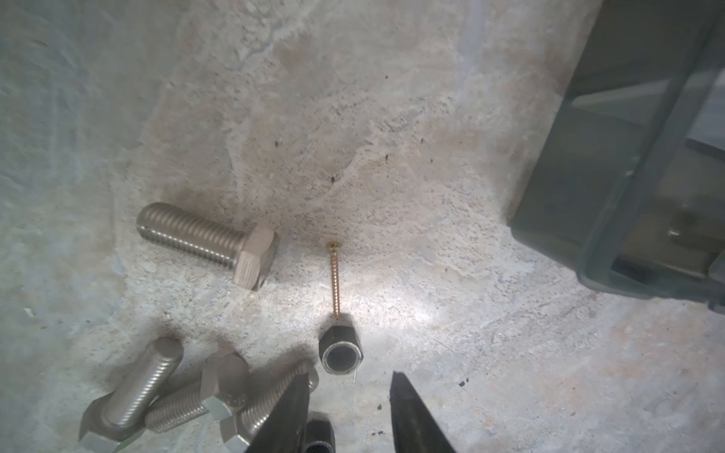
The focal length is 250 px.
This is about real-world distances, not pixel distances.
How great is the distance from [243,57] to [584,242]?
0.137 m

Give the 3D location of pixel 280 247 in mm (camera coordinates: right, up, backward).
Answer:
(-33, -3, -119)

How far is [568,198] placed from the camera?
0.097m

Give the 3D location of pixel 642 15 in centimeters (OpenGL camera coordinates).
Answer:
(9.7, 7.0, -8.5)

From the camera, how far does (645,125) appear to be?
76 mm

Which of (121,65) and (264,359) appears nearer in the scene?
(121,65)

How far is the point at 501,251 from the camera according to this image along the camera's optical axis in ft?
0.442

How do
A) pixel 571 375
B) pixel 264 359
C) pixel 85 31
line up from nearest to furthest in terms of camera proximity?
1. pixel 85 31
2. pixel 264 359
3. pixel 571 375

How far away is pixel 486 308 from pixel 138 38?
19.3cm

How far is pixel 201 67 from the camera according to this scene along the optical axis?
9.4 cm

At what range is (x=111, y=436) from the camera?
0.115 metres

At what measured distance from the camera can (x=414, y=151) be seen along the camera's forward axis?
0.113m

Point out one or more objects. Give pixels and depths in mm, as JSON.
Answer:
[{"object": "black hex nut", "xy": [340, 355], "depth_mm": 130}, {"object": "thin brass screw", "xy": [334, 278], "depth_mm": 126}]

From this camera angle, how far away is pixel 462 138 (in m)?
0.114

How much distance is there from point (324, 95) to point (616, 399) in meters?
0.277

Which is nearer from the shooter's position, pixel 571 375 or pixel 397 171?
pixel 397 171

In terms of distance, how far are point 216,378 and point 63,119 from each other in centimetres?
11.4

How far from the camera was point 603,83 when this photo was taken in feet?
0.305
